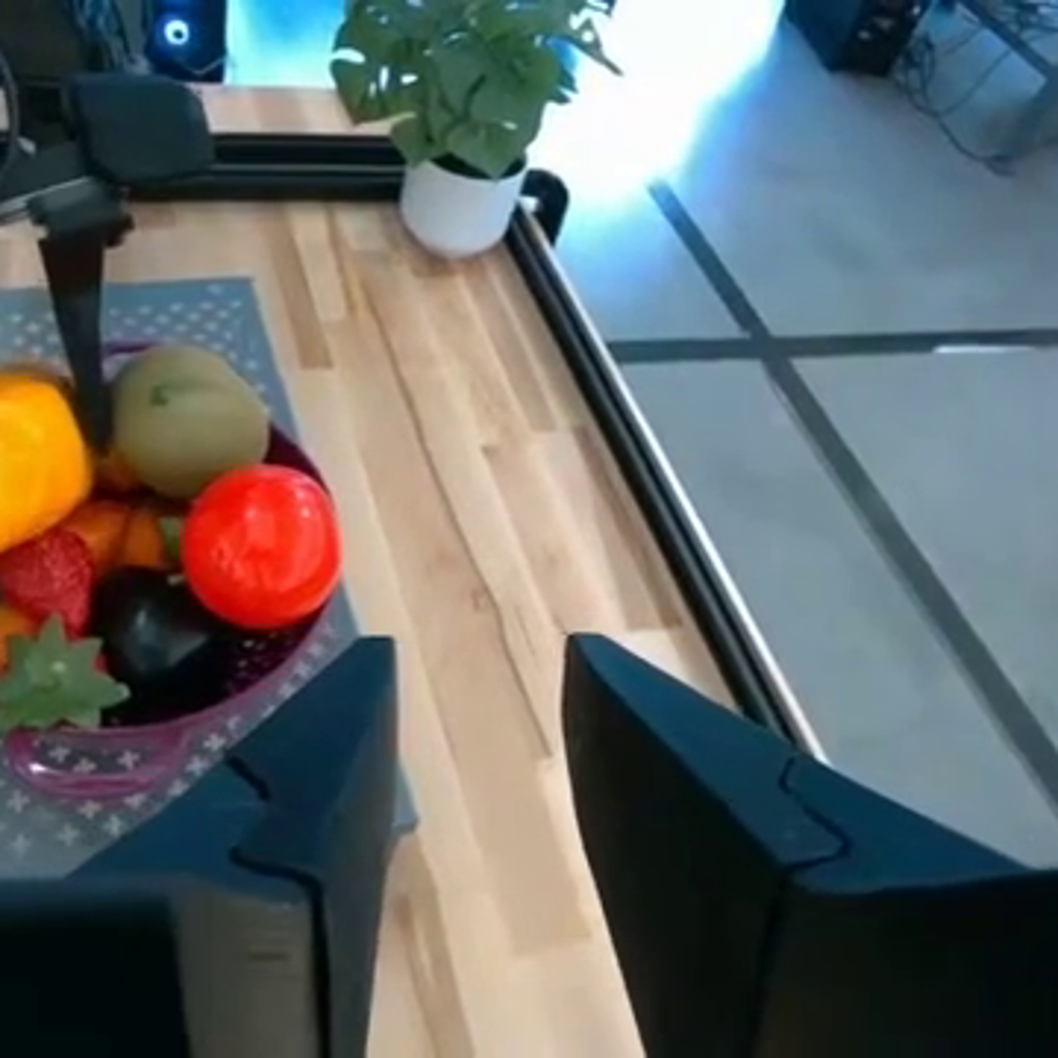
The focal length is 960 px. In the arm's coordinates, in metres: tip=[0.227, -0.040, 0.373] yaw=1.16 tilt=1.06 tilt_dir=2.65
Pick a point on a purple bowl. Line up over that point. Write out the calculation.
Purple bowl: pixel (107, 750)
Going straight down, the gripper lands: below the picture
Gap right in the picture ≈ -0.079 m
Gap up in the picture ≈ 0.077 m
Picture right, in the arm's axes = (cos(yaw), sin(yaw)) = (cos(1.16), sin(1.16)) = (0.399, 0.917)
Picture up, in the arm's axes = (-sin(yaw), cos(yaw)) = (-0.917, 0.399)
Move = gap right * picture right + gap up * picture up = -0.079 * (0.399, 0.917) + 0.077 * (-0.917, 0.399) = (-0.102, -0.042) m
Goal = tip + move = (0.227, -0.040) + (-0.102, -0.042) = (0.125, -0.082) m
Distance to move = sqrt((-0.102)^2 + (-0.042)^2) = 0.110 m
Lined up already (within 0.02 m)? 0.110 >= 0.02, so no
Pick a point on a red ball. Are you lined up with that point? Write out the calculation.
Red ball: pixel (260, 545)
Going straight down, the gripper lands: below the picture
Gap right in the picture ≈ -0.039 m
Gap up in the picture ≈ 0.132 m
Picture right, in the arm's axes = (cos(yaw), sin(yaw)) = (cos(1.16), sin(1.16)) = (0.399, 0.917)
Picture up, in the arm's axes = (-sin(yaw), cos(yaw)) = (-0.917, 0.399)
Move = gap right * picture right + gap up * picture up = -0.039 * (0.399, 0.917) + 0.132 * (-0.917, 0.399) = (-0.137, 0.017) m
Goal = tip + move = (0.227, -0.040) + (-0.137, 0.017) = (0.090, -0.023) m
Distance to move = sqrt((-0.137)^2 + 0.017^2) = 0.138 m
Lined up (within 0.02 m)? 0.138 >= 0.02, so no
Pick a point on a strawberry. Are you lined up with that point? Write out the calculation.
Strawberry: pixel (48, 574)
Going straight down, the gripper lands: below the picture
Gap right in the picture ≈ -0.105 m
Gap up in the picture ≈ 0.126 m
Picture right, in the arm's axes = (cos(yaw), sin(yaw)) = (cos(1.16), sin(1.16)) = (0.399, 0.917)
Picture up, in the arm's axes = (-sin(yaw), cos(yaw)) = (-0.917, 0.399)
Move = gap right * picture right + gap up * picture up = -0.105 * (0.399, 0.917) + 0.126 * (-0.917, 0.399) = (-0.157, -0.046) m
Goal = tip + move = (0.227, -0.040) + (-0.157, -0.046) = (0.070, -0.086) m
Distance to move = sqrt((-0.157)^2 + (-0.046)^2) = 0.164 m
Lined up (within 0.02 m)? 0.164 >= 0.02, so no
